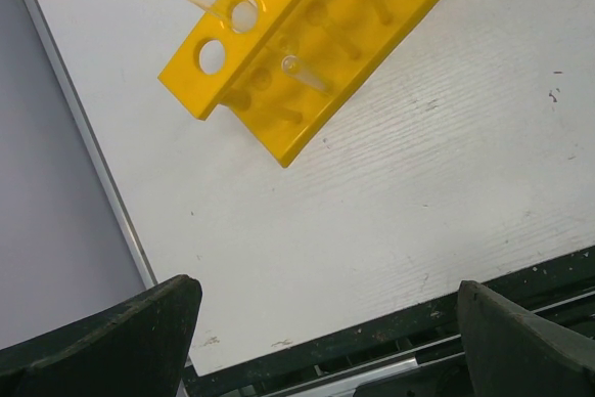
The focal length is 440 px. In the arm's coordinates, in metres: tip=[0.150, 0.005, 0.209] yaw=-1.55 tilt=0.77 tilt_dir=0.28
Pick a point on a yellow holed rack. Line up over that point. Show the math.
Yellow holed rack: pixel (326, 32)
Where the gripper would land: (401, 223)
Offset right in the picture ≈ -0.057 m
Offset up in the picture ≈ 0.141 m
Picture right, in the arm's axes = (cos(yaw), sin(yaw)) = (cos(-1.55), sin(-1.55)) = (0.021, -1.000)
Picture up, in the arm's axes = (-sin(yaw), cos(yaw)) = (1.000, 0.021)
Move = offset right × picture right + offset up × picture up = -0.057 × (0.021, -1.000) + 0.141 × (1.000, 0.021) = (0.140, 0.060) m
New position = tip + move = (0.150, 0.005) + (0.140, 0.060) = (0.290, 0.065) m
Length of the move = √(0.140² + 0.060²) = 0.152 m
Lined up already (within 0.02 m)? 0.152 ≥ 0.02, so no
